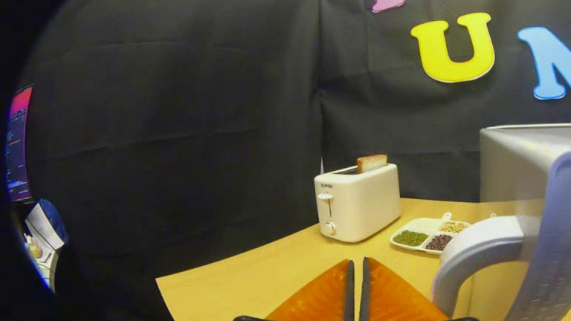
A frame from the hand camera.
Q: Compute the depth of point (299,44) in camera coordinates.
A: 969 mm
Q: Compute the depth of the table at (237,284) in camera coordinates.
A: 398 mm
Q: Compute the depth of the toaster at (357,200) in camera coordinates.
A: 470 mm
Q: Compute the depth of the divided dish at (426,234) in camera coordinates.
A: 414 mm
Q: Compute the depth of the bread slice at (371,163) in camera coordinates.
A: 525 mm
